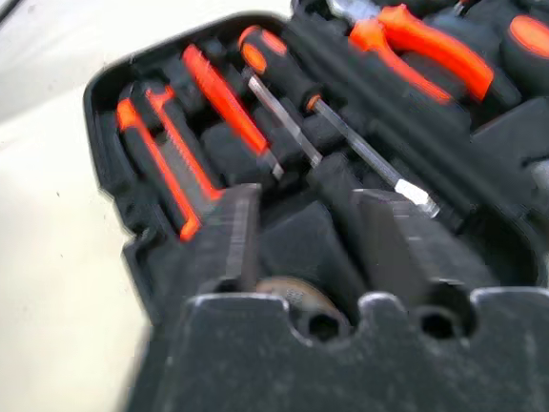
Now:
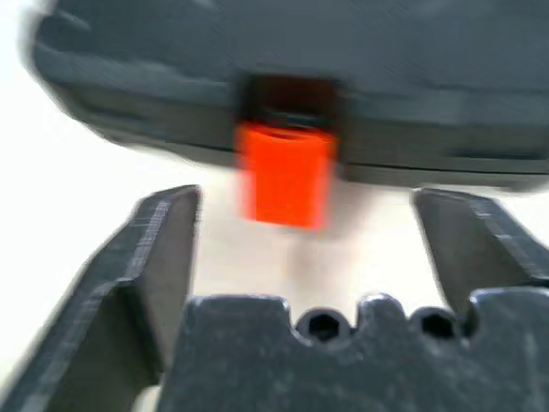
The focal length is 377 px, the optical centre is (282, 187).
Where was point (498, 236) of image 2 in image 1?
on the gripper
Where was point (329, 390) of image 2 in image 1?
on the gripper
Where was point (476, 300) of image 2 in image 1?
on the gripper
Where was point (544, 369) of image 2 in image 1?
on the gripper
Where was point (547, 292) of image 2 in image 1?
on the gripper
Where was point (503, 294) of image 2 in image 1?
on the gripper
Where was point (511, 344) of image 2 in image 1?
on the gripper
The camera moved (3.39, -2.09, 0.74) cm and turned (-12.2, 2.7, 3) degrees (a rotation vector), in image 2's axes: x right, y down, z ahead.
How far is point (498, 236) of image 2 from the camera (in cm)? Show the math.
Match in image 1: it moves with the camera, so can't triangulate
Depth by eye ~ 6.8 cm
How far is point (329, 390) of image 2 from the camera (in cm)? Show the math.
Match in image 1: it moves with the camera, so can't triangulate
Depth by eye ~ 4.5 cm
